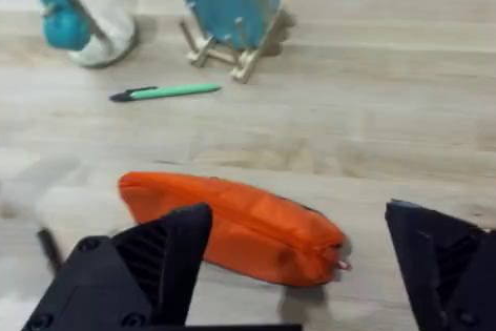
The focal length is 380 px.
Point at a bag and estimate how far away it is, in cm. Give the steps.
Pixel: (228, 227)
Opposite edges: (118, 187), (339, 260)
Apparent span = √((339 - 118)² + (260 - 187)²) = 233 px
Actual span ≈ 22.2 cm
Depth = focal length · actual span / apparent span = 380 · 22.2 / 233 = 36.2 cm
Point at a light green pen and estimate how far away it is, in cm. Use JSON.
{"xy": [166, 94], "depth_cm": 49.9}
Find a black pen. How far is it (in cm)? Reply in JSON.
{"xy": [49, 247], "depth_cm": 44.1}
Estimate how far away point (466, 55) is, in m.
0.477
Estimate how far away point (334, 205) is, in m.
0.428
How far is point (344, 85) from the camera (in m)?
0.481
